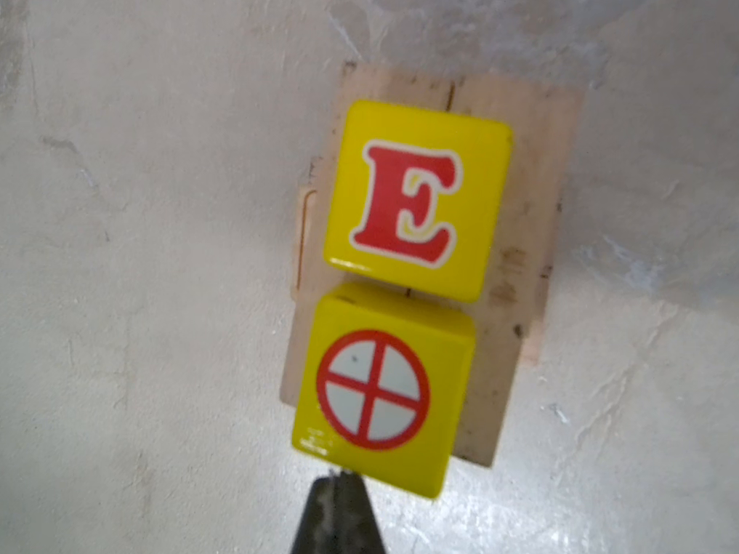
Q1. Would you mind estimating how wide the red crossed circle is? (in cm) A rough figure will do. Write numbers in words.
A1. two centimetres

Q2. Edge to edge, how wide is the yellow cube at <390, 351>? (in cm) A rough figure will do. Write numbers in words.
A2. three centimetres

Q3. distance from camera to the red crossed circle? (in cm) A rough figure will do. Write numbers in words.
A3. nine centimetres

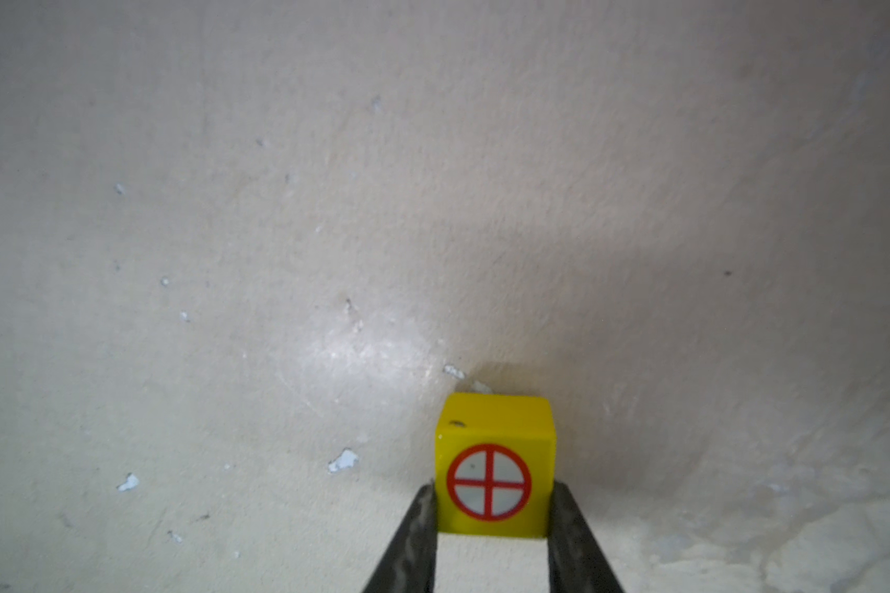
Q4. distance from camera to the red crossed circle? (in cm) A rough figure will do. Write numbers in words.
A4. nine centimetres

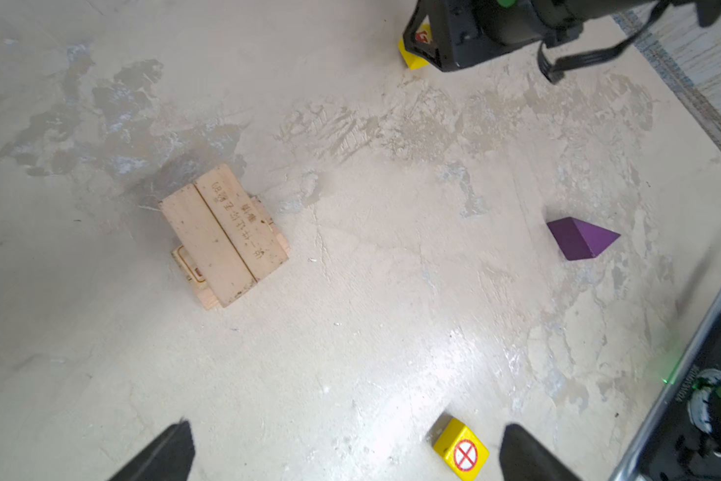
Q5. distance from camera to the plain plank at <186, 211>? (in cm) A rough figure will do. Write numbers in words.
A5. twenty-one centimetres

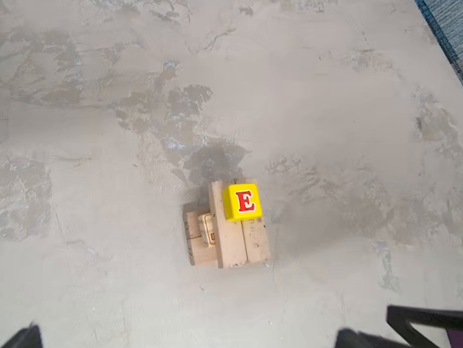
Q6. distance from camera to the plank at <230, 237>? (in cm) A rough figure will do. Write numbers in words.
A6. thirty centimetres

